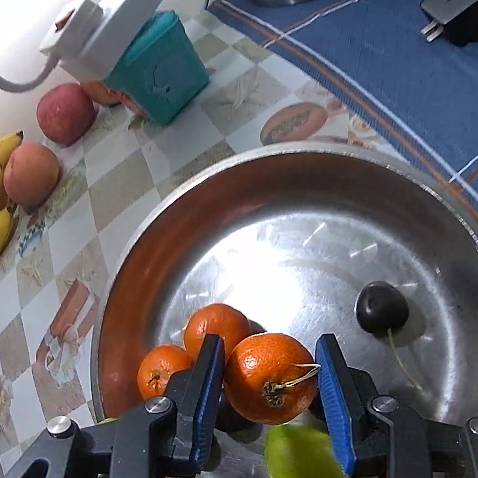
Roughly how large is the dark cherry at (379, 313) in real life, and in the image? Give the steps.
Real span ≈ 2.5 cm
Edges: (368, 333), (394, 287)
Span in pixels = √((394 − 368)² + (333 − 287)²) = 53 px
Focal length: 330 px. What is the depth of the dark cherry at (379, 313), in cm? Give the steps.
Distance = focal length × real span / span in pixels = 330 × 2.5 / 53 = 15.6 cm
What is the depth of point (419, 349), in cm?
15.1
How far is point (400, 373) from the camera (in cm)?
15.1
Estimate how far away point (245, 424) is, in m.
0.159
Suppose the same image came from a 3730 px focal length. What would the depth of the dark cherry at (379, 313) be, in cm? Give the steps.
Distance = focal length × real span / span in pixels = 3730 × 2.5 / 53 = 175.9 cm
